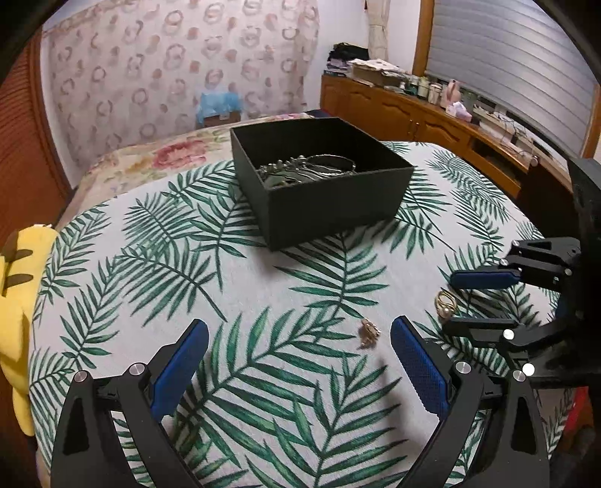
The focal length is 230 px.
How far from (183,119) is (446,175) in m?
1.97

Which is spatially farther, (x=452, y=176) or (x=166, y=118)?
(x=166, y=118)

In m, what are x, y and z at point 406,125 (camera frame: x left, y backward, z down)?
(-0.691, -1.222, -0.850)

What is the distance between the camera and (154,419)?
0.05 m

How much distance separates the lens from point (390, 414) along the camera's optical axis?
101mm

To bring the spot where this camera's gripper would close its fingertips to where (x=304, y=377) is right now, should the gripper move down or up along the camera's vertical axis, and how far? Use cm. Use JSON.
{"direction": "down", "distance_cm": 3.3}

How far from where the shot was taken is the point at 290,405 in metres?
0.11

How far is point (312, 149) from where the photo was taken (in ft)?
0.81

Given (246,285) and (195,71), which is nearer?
(246,285)

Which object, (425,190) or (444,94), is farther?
(444,94)

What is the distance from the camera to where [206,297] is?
0.473 feet

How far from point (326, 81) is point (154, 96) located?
152.1 cm

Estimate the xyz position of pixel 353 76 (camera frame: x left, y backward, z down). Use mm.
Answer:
(-430, -1435, -1476)

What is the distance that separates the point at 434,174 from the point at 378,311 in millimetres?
251

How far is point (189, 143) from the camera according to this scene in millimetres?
951

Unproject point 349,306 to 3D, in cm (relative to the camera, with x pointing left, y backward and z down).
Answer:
(-3.1, -14.7, 3.3)

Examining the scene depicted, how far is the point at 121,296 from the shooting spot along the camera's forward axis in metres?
0.14

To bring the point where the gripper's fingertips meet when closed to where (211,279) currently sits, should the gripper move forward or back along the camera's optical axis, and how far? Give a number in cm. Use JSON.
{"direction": "forward", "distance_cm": 2.3}

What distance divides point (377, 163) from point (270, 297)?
16.1 cm

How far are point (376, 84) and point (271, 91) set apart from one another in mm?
900

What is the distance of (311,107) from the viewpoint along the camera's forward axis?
1.92 m

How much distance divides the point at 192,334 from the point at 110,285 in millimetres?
114

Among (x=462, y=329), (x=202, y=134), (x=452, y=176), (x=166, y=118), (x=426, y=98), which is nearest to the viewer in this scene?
(x=462, y=329)

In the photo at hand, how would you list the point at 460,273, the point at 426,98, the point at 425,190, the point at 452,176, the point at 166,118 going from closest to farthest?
the point at 460,273 < the point at 425,190 < the point at 452,176 < the point at 426,98 < the point at 166,118

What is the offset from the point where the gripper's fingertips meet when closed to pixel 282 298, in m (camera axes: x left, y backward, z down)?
(0.012, -0.018, -0.007)

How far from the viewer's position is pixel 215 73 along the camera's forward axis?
133.9 cm

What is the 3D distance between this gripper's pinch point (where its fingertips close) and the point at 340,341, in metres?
0.03
